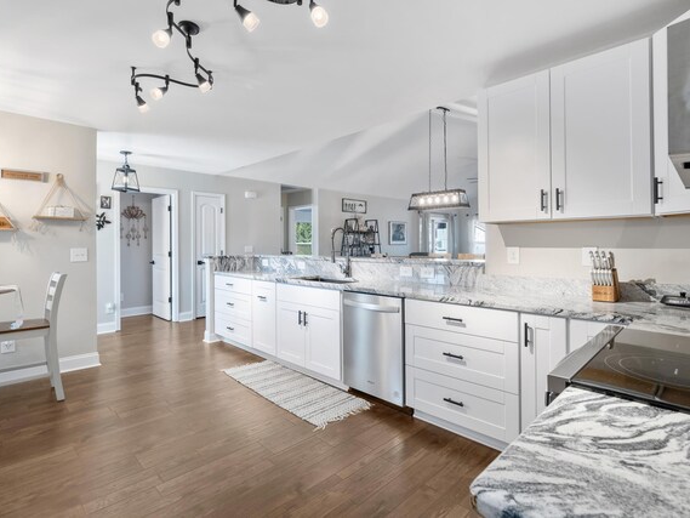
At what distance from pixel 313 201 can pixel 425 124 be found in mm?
2763

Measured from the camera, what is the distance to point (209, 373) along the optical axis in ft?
11.3

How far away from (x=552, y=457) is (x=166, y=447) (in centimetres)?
227

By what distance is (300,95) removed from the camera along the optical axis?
2990 millimetres

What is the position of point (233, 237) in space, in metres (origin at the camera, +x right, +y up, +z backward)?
(-1.90, 0.37, -6.32)

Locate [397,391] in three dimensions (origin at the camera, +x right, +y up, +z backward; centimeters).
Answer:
(36, -91, -257)

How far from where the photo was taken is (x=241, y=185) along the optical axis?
253 inches

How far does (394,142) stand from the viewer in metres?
6.20

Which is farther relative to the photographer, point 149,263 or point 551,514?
point 149,263

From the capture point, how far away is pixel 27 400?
2.85m

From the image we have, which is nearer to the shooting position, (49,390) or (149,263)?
(49,390)

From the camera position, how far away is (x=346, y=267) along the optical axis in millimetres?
3664

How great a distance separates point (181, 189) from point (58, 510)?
478 cm

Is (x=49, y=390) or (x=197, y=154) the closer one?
(x=49, y=390)

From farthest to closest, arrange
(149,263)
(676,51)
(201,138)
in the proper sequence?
(149,263) > (201,138) > (676,51)

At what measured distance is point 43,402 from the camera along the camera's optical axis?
9.28 ft

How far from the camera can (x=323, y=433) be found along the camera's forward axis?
233cm

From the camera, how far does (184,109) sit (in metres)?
3.26

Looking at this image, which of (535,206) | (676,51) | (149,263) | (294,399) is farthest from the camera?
(149,263)

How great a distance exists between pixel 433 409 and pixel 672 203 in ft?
5.57

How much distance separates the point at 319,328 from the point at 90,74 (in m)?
2.48

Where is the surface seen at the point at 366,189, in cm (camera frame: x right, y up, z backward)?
(47, 149, -807)

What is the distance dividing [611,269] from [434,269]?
1.17 meters
